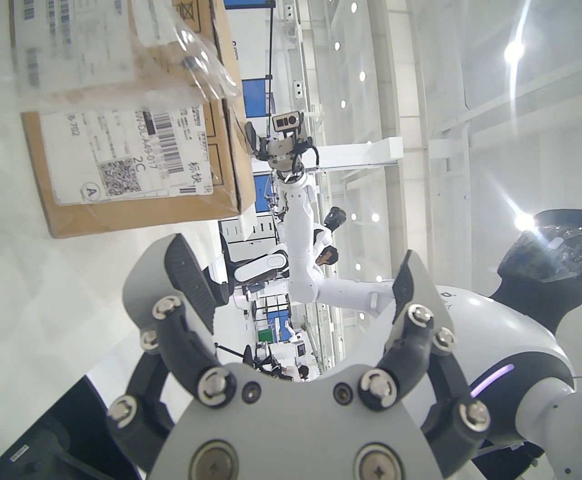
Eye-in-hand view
What distance is the box near [137, 150] from the camera at? Report lengths in centimeters. Answer in a sentence.
The box near [137, 150] appears at a camera distance of 16.4cm.
What's the distance to the point at [308, 262] from the camera position? Report lengths in centimeters. Answer in a sentence.
From where the picture was taken, the point at [308, 262] is about 66.5cm away.
Tell me the distance from the viewpoint to the point at [450, 145]. Report lengths in centimeters. Answer in a sentence.
The point at [450, 145] sits 483.9cm from the camera.
Estimate the distance from the camera to the point at [196, 201]. Report lengths in centimeters. Answer in a sentence.
The z-distance from the camera to the point at [196, 201] is 18.0cm.
